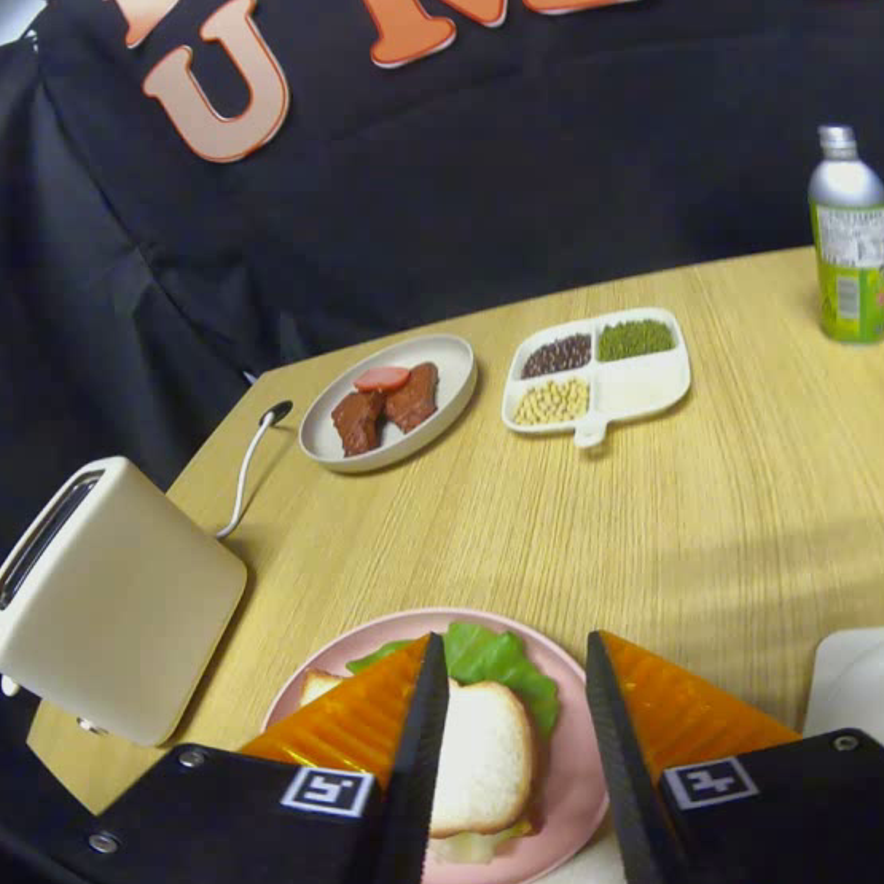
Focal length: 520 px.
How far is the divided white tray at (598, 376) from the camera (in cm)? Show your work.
Physical span ≈ 16.2 cm
Edges: (500, 403), (688, 359)
Span in the image = √((688 − 500)² + (403 − 359)²) = 193 px
Distance from the camera = focal length × physical span ÷ span in the image = 520 × 16.2 ÷ 193 = 43.6 cm
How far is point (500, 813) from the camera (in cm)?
15.9
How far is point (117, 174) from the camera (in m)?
0.71
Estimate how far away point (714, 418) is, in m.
0.35
